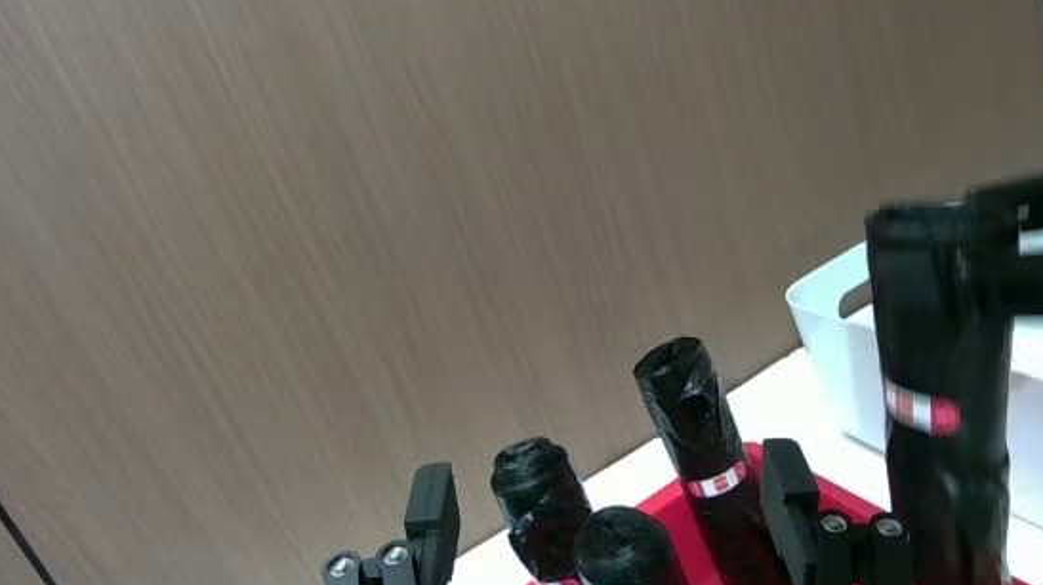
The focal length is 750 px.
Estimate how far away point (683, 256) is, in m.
0.634
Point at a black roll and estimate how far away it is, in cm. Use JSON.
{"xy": [632, 572], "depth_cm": 28.0}
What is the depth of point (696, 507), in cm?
41.9
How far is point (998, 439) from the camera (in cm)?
26.6
